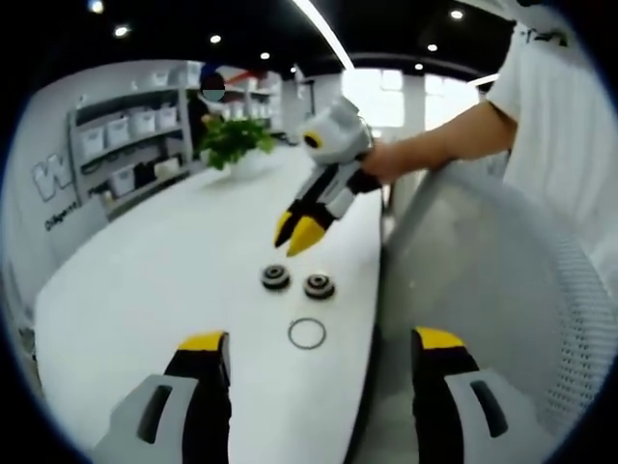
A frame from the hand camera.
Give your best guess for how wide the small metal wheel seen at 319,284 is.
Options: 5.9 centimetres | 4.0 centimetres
4.0 centimetres
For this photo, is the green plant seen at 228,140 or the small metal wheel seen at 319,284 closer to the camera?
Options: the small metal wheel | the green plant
the small metal wheel
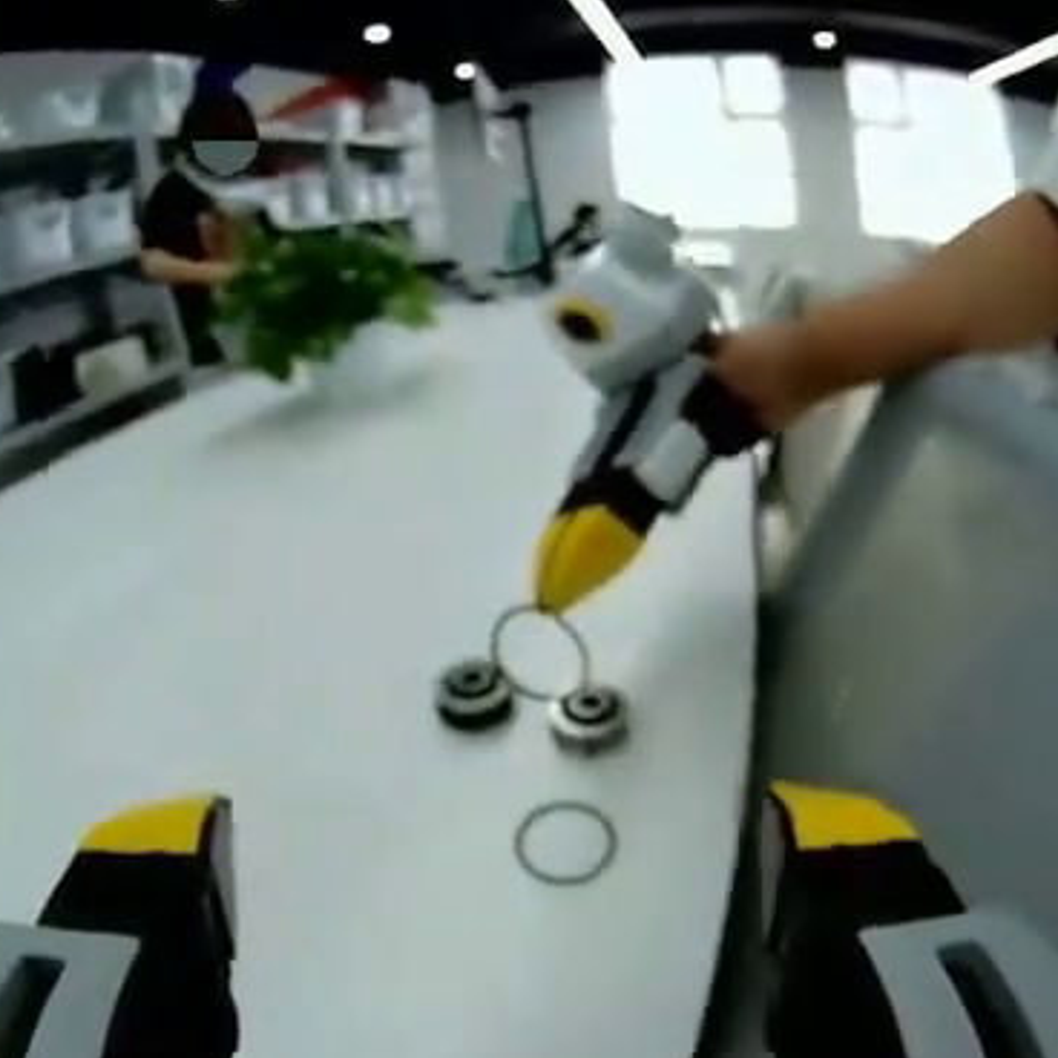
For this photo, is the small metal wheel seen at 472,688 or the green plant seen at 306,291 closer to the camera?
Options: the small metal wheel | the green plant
the small metal wheel
